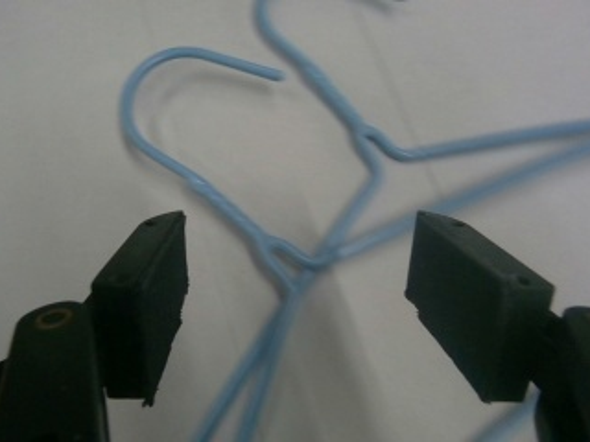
closer one (the spot at pixel x=507, y=70, the twisted necks at x=288, y=253): twisted necks at x=288, y=253
which farther the hook at x=128, y=102 or the spot at pixel x=185, y=369: hook at x=128, y=102
the spot at pixel x=377, y=67 depth value (inches): 6.9
